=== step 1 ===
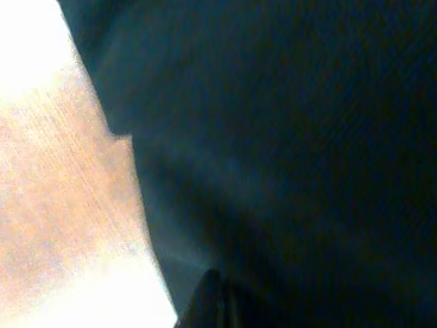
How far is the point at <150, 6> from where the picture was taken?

13.1 cm.

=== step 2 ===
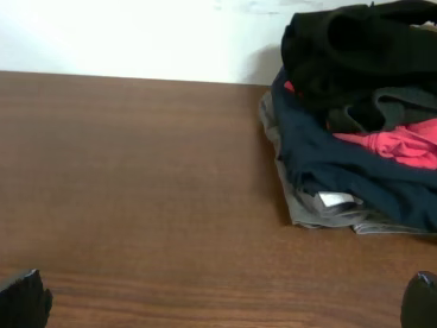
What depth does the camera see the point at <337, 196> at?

32.4 cm.

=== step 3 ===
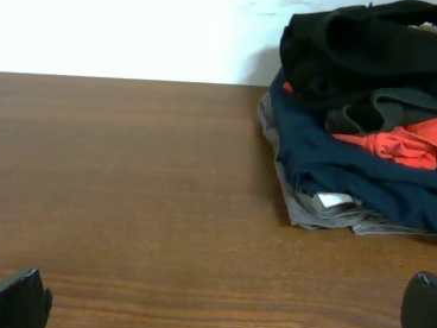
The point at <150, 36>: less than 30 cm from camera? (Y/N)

N.

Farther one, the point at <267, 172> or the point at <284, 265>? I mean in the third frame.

The point at <267, 172>.

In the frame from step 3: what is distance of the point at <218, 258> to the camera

32.1 cm.

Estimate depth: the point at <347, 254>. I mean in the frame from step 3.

33.0 cm.

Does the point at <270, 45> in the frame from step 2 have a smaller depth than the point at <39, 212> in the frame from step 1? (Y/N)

N.

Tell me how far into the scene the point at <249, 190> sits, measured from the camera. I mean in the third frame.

39.5 cm.

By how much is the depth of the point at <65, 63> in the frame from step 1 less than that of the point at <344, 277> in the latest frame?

15.2 cm.

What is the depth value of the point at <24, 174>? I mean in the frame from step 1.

18.1 cm.

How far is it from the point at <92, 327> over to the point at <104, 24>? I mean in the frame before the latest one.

44.7 cm.

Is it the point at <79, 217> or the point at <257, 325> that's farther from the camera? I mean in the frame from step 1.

The point at <79, 217>.

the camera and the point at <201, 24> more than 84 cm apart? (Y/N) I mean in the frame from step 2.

N.

